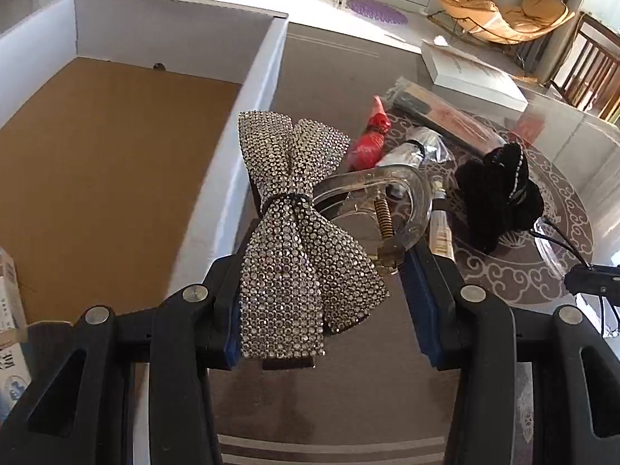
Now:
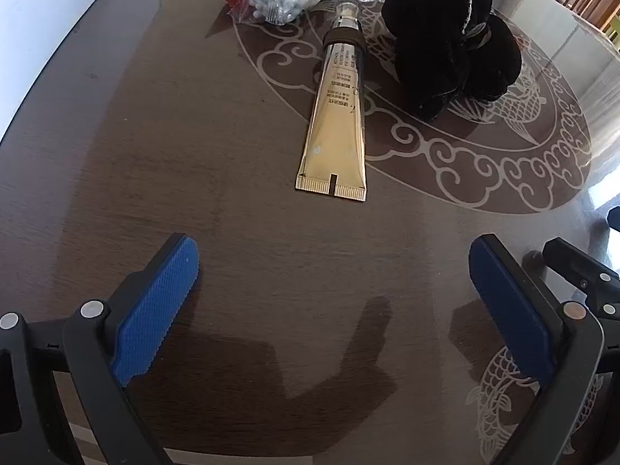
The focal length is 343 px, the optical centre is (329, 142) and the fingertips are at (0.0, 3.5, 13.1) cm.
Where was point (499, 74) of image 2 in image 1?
[529, 217]
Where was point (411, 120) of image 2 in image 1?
[477, 253]
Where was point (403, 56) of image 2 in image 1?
[470, 209]
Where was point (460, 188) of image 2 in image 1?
[505, 292]
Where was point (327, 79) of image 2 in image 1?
[433, 237]
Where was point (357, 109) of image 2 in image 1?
[451, 254]
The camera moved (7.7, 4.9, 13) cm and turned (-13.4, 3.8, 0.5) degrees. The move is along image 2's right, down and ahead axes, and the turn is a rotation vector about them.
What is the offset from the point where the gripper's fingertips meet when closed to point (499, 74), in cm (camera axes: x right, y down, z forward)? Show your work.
Match in image 1: (529, 217)
Lens distortion: too large to triangulate
Depth by eye ≈ 20.8 cm
Right of the camera ≈ 11.4 cm
Down from the camera ≈ -4.6 cm
From the fingertips = (right, down, depth) - fingertips = (11.4, -4.6, 20.8) - (0.0, 3.5, 13.1) = (11.4, -8.1, 7.7) cm
Is that point where the fingertips would close? no
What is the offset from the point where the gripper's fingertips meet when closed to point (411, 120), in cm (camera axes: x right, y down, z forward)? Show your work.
Match in image 1: (477, 253)
Lens distortion: too large to triangulate
Depth by eye ≈ 20.7 cm
Right of the camera = (x - centre x) × depth / focal length = (411 - 329) × 20.7 / 343 = 4.9 cm
Down from the camera = (y - centre y) × depth / focal length = (120 - 142) × 20.7 / 343 = -1.3 cm
From the fingertips = (right, down, depth) - fingertips = (4.9, -1.3, 20.7) - (0.0, 3.5, 13.1) = (4.9, -4.8, 7.6) cm
Is that point where the fingertips would close? no
